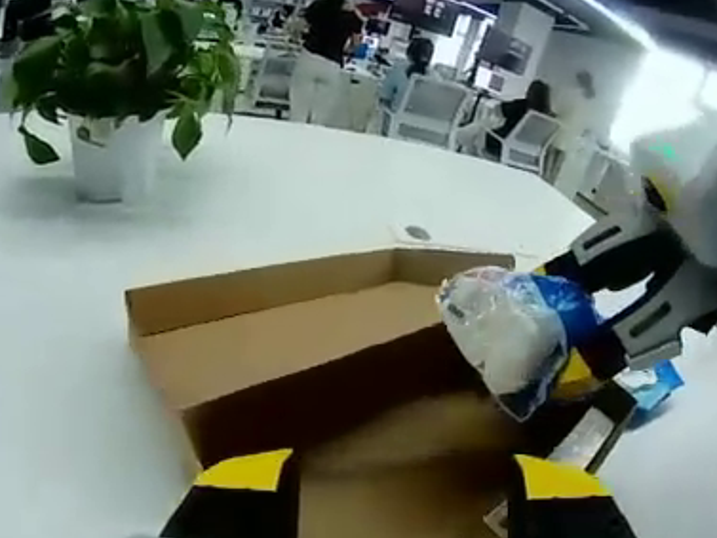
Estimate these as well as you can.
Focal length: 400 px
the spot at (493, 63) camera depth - 3138 millimeters.
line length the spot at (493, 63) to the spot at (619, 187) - 2043 millimeters.
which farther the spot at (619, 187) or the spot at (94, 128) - The spot at (619, 187).
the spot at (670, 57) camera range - 3317 millimeters.
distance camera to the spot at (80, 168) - 448 millimeters.
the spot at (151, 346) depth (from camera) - 271 millimeters.
